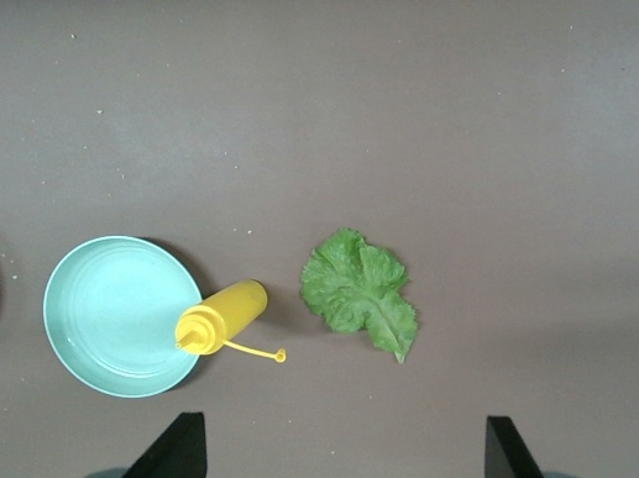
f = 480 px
With pixel x growing to the right, is the gripper's x-coordinate larger or smaller than the yellow squeeze bottle @ x=207, y=327's in the camera image?
Larger
Which way, left or right in the camera's view, would the leaf move if kicked on the side turned toward the yellow squeeze bottle @ x=207, y=327?
Right
